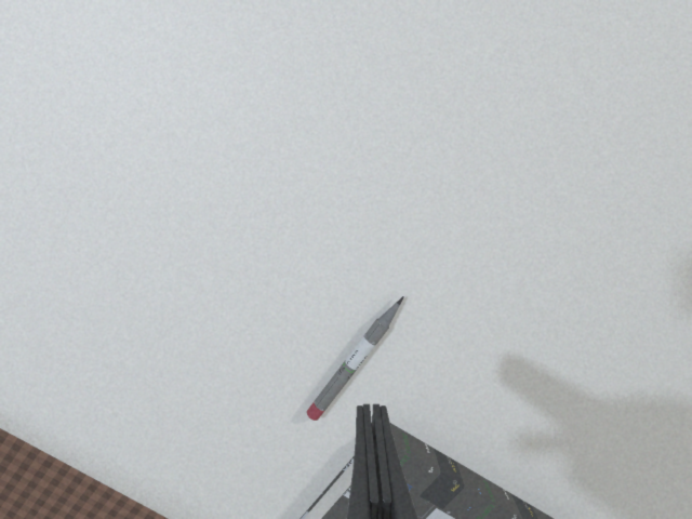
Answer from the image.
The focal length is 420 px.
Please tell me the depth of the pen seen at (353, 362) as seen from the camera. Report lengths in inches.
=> 10.4 in
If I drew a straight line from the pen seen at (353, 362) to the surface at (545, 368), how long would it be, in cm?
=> 12.8 cm
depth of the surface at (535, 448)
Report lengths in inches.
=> 11.8 in
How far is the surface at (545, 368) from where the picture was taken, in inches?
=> 11.0 in
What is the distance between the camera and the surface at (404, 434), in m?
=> 0.290 m
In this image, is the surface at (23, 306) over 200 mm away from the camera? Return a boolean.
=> true
